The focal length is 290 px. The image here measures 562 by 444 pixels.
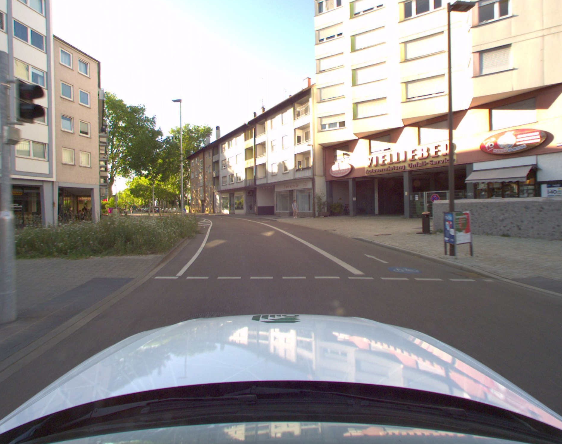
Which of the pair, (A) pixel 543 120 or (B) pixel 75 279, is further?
(A) pixel 543 120

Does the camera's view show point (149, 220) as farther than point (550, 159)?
No

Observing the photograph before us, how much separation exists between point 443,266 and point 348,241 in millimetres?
5658

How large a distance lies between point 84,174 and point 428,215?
27826 mm

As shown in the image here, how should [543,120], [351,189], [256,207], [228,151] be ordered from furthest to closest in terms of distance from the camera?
[228,151], [256,207], [351,189], [543,120]

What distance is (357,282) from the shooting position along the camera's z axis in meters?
6.55

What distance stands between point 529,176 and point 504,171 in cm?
404

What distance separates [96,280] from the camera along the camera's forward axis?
21.6ft

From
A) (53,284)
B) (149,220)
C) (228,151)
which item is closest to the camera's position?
(53,284)

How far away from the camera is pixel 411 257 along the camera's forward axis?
9512 millimetres

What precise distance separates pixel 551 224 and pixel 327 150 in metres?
20.8

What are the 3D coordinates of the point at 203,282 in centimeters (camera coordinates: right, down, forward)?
(-173, 131, 641)

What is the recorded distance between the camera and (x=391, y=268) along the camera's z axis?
313 inches

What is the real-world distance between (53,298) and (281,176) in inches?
1161

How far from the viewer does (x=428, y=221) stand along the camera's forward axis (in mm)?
12672

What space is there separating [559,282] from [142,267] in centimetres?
945

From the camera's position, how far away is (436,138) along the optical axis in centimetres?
2000

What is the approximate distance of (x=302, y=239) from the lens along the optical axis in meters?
13.8

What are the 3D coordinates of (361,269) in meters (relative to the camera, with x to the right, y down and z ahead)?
(2.10, 1.22, 7.84)

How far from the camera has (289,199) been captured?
119ft

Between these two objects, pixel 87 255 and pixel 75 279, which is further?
pixel 87 255

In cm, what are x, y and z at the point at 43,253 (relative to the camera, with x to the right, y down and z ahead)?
(-730, 94, 871)

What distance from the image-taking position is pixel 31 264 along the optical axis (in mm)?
8115
